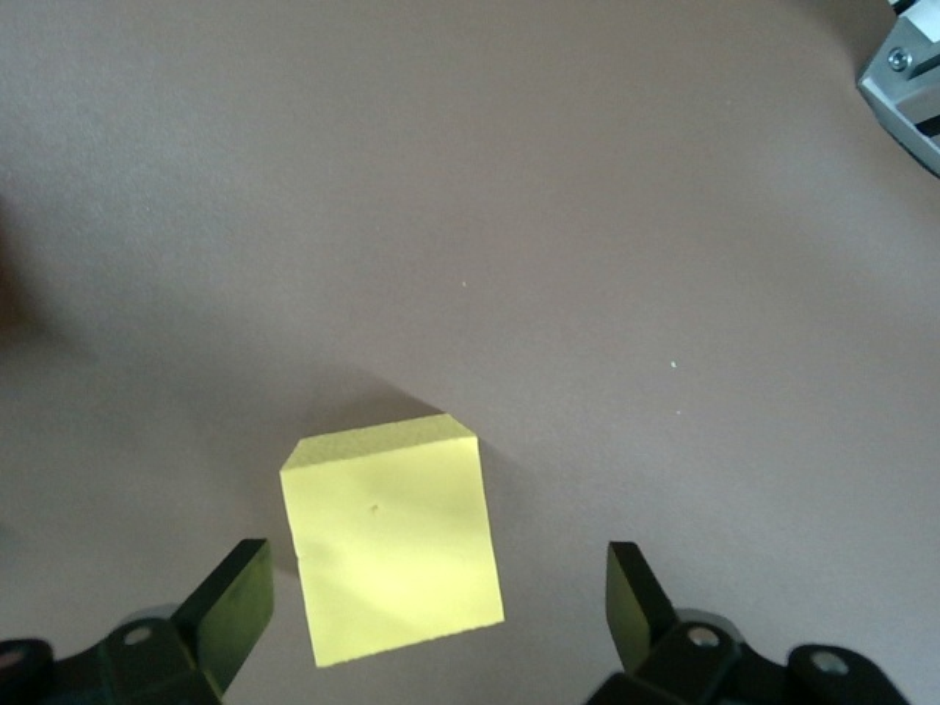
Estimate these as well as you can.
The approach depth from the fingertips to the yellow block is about 0.4 inches.
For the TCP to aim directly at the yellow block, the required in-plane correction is 0.6 inches left and 0.7 inches up.
